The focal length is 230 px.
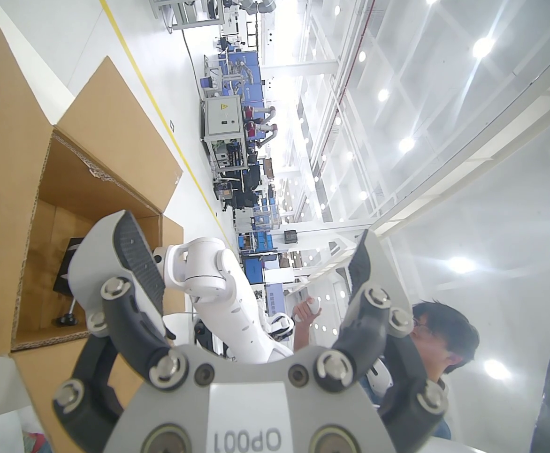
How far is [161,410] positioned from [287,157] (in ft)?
25.32

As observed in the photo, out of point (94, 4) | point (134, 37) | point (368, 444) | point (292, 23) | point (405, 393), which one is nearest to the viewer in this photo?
point (368, 444)

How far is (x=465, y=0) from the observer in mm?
2779

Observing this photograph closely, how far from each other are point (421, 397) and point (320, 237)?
6.38 meters

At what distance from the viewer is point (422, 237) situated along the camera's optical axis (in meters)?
4.37

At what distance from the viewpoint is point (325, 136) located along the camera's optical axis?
22.349 feet

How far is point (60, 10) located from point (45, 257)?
1.54m

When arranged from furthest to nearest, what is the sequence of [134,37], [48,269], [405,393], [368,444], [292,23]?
[292,23], [134,37], [48,269], [405,393], [368,444]

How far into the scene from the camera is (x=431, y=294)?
13.624ft

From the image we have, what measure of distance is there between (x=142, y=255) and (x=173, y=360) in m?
0.06

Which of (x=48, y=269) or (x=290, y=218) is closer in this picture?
(x=48, y=269)

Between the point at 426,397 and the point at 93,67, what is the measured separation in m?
1.95

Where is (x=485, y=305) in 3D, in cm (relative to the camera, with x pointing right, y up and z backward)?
(290.9, -108.7, -313.2)

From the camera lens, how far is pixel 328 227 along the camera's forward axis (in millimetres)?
6170

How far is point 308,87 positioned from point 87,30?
696.1 centimetres

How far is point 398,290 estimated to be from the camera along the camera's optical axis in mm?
96

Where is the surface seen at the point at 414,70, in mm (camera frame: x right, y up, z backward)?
(2538, 2824, -3982)

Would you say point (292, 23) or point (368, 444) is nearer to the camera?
point (368, 444)

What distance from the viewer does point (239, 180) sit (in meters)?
5.25

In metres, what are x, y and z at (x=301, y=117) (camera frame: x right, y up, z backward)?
(0.875, 3.599, -7.321)

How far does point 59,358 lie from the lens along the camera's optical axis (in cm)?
20.6

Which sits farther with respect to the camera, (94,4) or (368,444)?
(94,4)

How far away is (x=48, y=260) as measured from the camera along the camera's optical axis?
1.110 feet
